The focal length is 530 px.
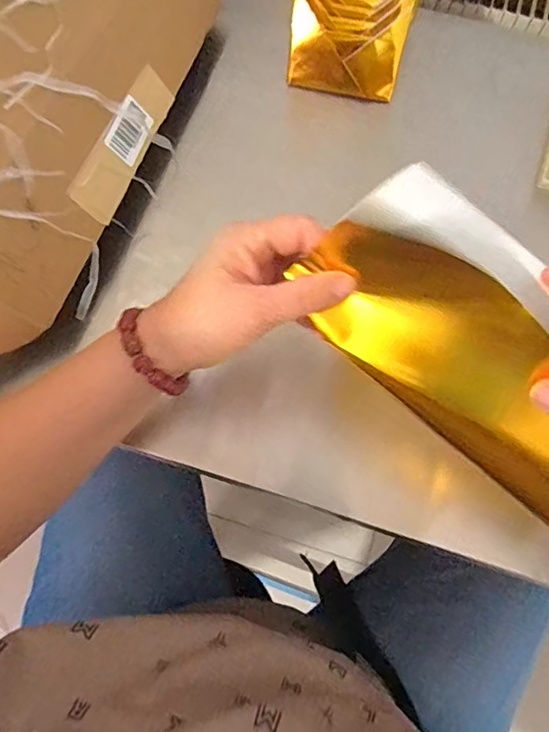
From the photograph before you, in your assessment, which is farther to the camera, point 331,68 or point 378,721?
point 331,68

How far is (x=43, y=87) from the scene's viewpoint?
1.237 ft

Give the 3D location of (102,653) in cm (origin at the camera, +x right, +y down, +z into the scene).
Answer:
(-9.1, 15.3, 28.9)

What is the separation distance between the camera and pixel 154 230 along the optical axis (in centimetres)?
45.7

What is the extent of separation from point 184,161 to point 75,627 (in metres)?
0.379

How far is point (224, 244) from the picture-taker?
297 mm

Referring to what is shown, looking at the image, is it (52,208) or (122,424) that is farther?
(52,208)

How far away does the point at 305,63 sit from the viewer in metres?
0.473

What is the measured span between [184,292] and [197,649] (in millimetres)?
202

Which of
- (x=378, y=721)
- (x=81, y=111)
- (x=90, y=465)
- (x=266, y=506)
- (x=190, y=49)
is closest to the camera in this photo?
(x=378, y=721)

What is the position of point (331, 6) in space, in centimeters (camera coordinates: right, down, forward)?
(5.1, -31.8, 46.1)

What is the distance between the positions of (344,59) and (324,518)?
777mm

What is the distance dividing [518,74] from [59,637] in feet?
1.944

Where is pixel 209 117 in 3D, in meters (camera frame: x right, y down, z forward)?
(-0.061, -0.235, 0.497)

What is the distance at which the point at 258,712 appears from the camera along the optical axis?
0.258 metres

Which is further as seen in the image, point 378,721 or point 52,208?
point 52,208

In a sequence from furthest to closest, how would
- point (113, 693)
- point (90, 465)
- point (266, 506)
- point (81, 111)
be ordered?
point (266, 506) > point (81, 111) > point (90, 465) > point (113, 693)

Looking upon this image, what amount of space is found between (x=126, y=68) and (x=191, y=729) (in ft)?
1.447

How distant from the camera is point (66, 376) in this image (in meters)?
0.316

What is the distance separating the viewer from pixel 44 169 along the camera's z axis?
0.367 metres

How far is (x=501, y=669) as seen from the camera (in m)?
0.473

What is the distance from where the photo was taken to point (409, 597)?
1.626ft

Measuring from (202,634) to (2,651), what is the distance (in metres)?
0.106
